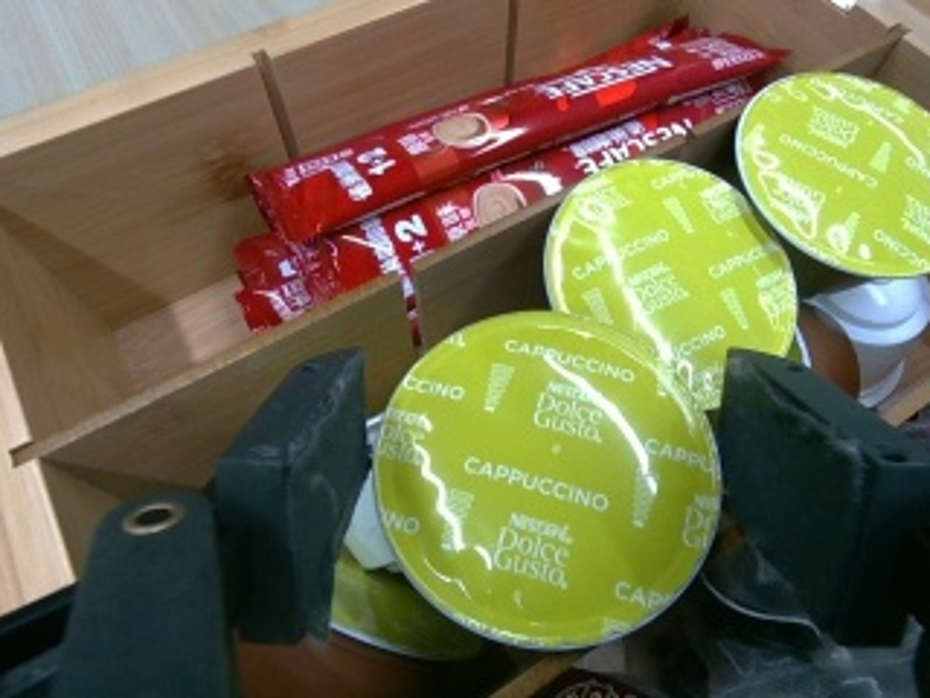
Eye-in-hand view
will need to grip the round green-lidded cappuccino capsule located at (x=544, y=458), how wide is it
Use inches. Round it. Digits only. 2
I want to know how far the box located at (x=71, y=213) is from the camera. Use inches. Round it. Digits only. 6
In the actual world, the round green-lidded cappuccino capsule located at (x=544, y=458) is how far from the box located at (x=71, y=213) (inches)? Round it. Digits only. 5
